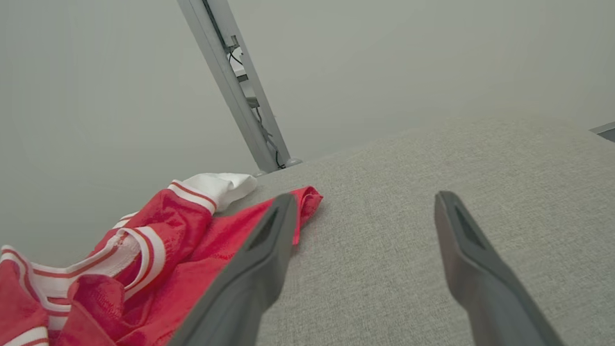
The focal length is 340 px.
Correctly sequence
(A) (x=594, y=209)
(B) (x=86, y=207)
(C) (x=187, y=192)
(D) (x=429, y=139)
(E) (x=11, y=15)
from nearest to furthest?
(A) (x=594, y=209) < (C) (x=187, y=192) < (D) (x=429, y=139) < (E) (x=11, y=15) < (B) (x=86, y=207)

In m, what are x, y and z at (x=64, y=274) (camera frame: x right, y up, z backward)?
(-0.165, -0.069, -0.257)

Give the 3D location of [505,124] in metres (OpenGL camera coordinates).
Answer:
(0.217, 0.054, -0.350)

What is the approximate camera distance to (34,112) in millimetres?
652

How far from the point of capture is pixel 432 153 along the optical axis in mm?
341

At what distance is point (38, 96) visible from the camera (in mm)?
641

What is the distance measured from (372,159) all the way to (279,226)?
295 mm

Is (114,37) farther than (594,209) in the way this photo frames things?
Yes

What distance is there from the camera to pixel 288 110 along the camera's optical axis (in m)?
0.685

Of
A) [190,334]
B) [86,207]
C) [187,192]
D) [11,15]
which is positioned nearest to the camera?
[190,334]

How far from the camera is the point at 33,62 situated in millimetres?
617

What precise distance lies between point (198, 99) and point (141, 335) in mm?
516

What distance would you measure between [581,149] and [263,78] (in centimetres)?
52.7

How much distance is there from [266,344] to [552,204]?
0.216 m

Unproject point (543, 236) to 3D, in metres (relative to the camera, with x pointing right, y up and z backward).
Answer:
(0.153, -0.042, -0.204)

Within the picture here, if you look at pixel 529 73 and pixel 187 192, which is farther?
pixel 529 73

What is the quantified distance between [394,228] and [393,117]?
485mm

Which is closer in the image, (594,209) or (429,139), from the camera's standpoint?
(594,209)

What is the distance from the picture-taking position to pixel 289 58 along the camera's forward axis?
2.102 ft

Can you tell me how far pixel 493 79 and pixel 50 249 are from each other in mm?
977

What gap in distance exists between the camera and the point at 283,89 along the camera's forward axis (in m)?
0.668

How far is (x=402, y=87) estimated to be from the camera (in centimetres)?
66.9

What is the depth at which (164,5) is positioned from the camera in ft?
1.944
